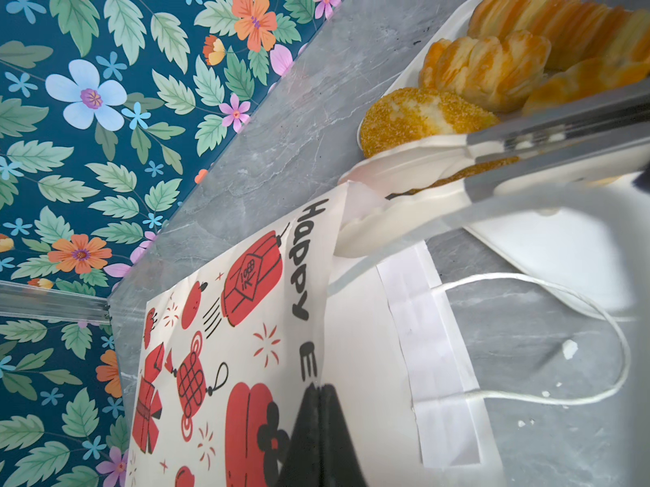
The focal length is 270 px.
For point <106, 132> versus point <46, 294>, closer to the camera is point <106, 132>.
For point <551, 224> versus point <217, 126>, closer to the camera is point <551, 224>.
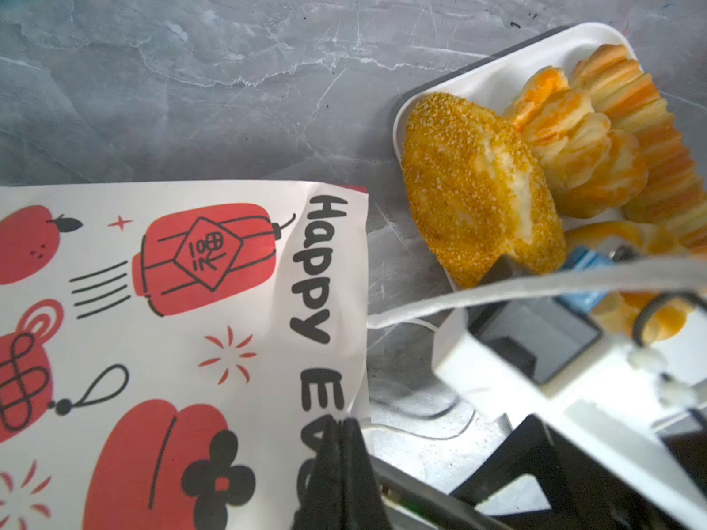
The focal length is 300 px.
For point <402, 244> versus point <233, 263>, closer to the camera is point <233, 263>.
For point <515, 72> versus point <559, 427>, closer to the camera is point <559, 427>.
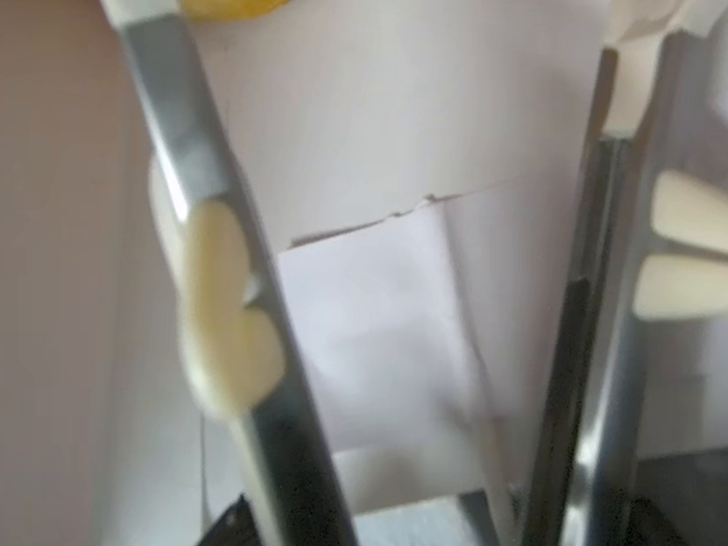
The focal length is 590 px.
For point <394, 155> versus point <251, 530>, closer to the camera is point <251, 530>.
